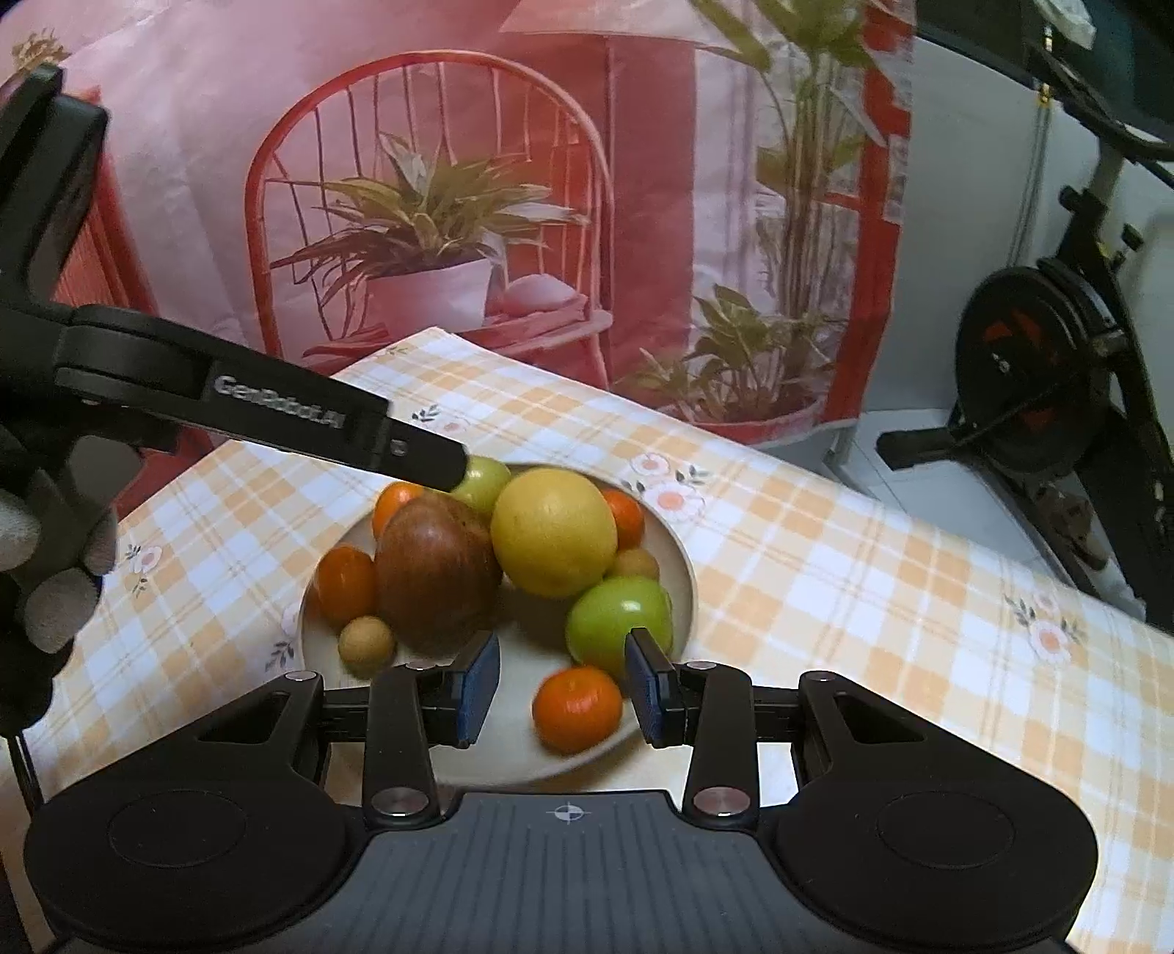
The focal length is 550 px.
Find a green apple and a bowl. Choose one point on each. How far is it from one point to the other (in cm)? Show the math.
Green apple: pixel (621, 604), depth ≈ 22.5 cm
Bowl: pixel (507, 756), depth ≈ 21.6 cm
Gap across the image ≈ 8.2 cm
Depth gap = 22.5 − 21.6 = 0.9 cm
Straight-line distance = √(gap across the image² + depth gap²) = √(8.2² + 0.9²) = 8.2 cm
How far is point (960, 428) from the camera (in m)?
1.08
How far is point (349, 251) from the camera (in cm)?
51.4
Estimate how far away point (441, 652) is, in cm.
25.9
